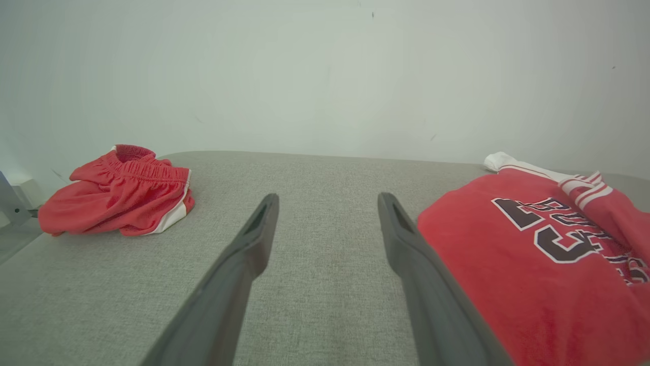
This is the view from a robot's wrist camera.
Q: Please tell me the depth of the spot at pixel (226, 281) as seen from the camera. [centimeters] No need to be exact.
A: 7 cm
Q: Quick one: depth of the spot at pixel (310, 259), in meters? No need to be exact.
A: 0.24 m
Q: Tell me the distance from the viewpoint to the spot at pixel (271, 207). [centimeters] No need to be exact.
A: 10 cm
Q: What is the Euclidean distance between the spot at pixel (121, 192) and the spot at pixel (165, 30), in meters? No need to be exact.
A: 0.47 m
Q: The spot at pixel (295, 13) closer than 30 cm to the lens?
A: no
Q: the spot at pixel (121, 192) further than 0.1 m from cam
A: yes
